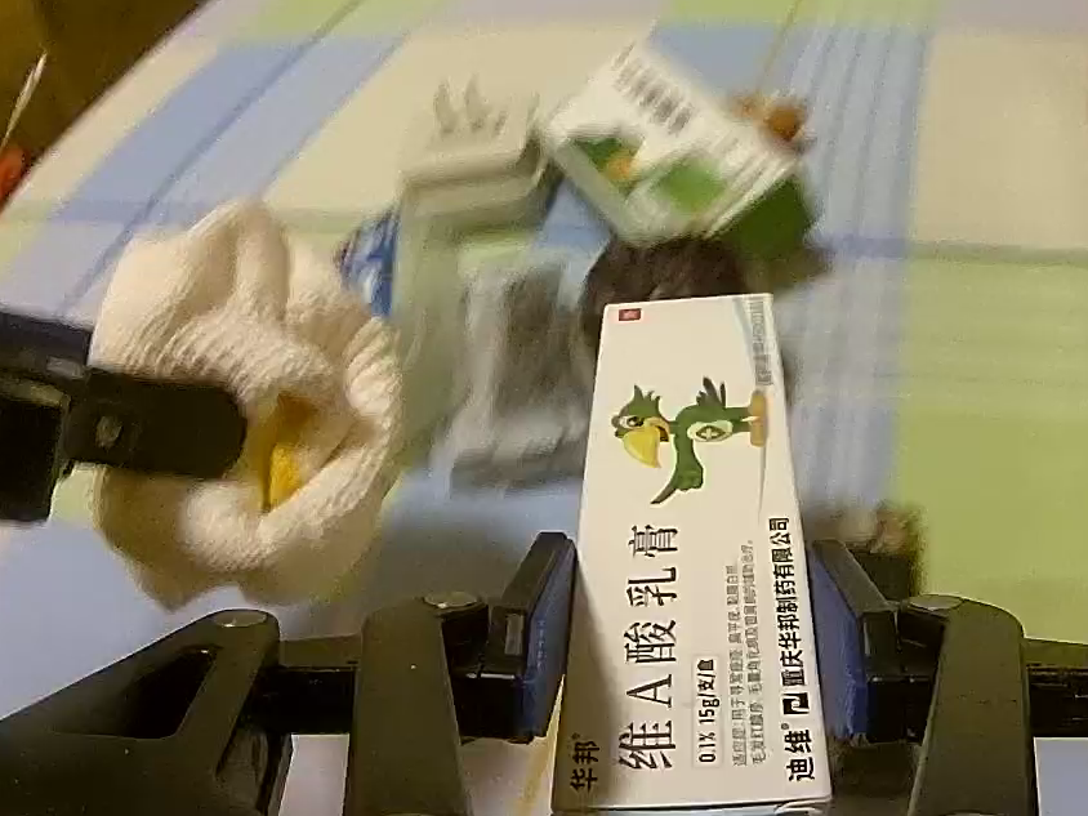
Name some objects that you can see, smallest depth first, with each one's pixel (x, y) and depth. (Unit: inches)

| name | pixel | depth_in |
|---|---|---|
| white box | [692, 681] | 4.8 |
| clear plastic packet | [520, 419] | 10.8 |
| dark brown round object | [686, 267] | 11.0 |
| green white box | [646, 143] | 13.4 |
| white plug adapter | [475, 160] | 14.3 |

